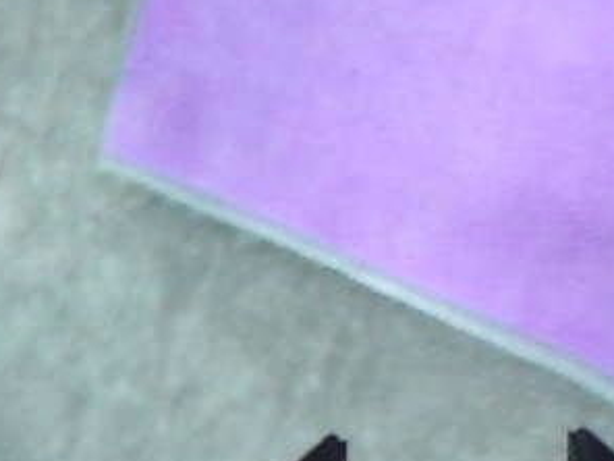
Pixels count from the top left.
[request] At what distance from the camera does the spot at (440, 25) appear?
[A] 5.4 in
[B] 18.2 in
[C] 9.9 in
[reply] C
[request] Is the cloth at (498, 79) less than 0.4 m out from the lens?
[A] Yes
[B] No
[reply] A
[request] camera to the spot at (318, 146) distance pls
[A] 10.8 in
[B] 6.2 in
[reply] A
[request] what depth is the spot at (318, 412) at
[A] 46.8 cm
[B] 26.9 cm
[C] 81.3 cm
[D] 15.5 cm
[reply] B
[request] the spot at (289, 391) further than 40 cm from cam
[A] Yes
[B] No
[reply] B
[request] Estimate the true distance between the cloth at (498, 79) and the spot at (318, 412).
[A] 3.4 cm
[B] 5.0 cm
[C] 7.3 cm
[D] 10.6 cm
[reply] D
